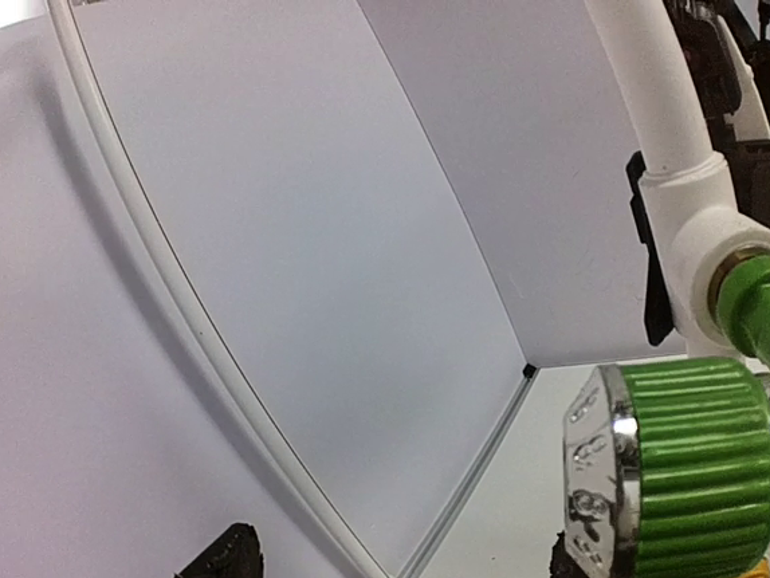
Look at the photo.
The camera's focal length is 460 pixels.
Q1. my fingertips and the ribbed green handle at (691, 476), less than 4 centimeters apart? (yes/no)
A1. No

